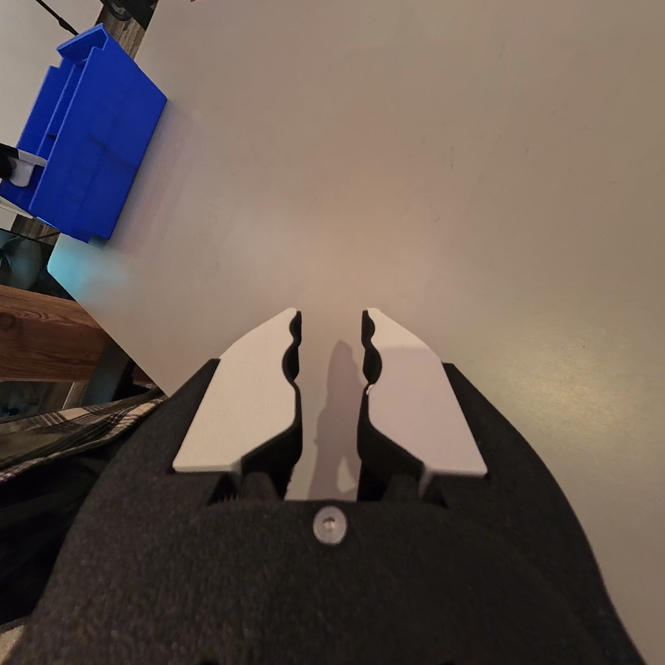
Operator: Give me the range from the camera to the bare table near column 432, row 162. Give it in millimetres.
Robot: ~227 mm
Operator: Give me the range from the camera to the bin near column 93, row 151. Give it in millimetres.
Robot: ~424 mm
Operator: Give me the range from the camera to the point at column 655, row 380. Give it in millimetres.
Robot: ~145 mm
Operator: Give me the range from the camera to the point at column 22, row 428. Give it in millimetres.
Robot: ~320 mm
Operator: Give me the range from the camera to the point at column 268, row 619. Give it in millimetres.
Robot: ~39 mm
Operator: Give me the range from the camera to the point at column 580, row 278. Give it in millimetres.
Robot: ~167 mm
